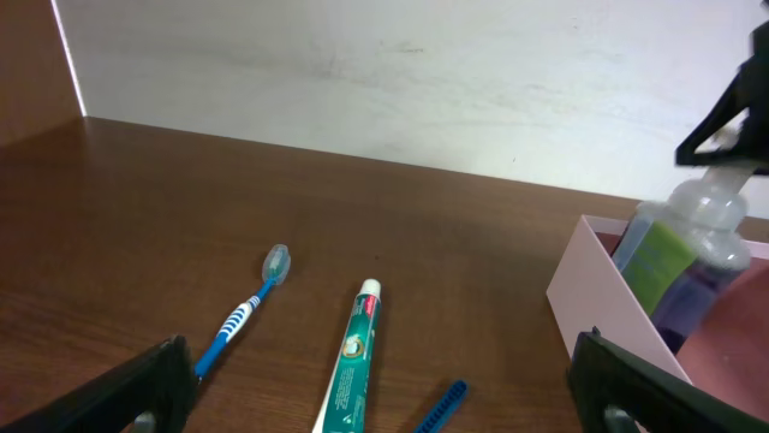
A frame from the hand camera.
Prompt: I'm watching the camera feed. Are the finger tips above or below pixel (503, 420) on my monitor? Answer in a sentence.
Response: In the photo, the finger tips are above pixel (503, 420).

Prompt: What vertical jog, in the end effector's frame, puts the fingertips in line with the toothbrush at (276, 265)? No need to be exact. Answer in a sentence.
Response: In the end effector's frame, the vertical correction needed to align with the toothbrush at (276, 265) is 12 cm down.

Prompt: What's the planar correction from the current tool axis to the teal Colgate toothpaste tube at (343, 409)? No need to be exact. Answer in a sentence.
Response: The alignment correction needed for the teal Colgate toothpaste tube at (343, 409) in the gripper's own frame is 3 cm to the left and 14 cm down.

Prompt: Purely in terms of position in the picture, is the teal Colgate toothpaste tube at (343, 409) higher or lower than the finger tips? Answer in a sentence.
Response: The teal Colgate toothpaste tube at (343, 409) is lower in the picture.

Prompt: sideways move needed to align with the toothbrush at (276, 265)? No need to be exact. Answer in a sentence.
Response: Compared with the fingertips, the toothbrush at (276, 265) sits off to the side by 10 cm to the left.

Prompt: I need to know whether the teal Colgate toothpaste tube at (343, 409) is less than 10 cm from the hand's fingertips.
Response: no

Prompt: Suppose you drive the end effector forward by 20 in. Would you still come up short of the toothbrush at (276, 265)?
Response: no

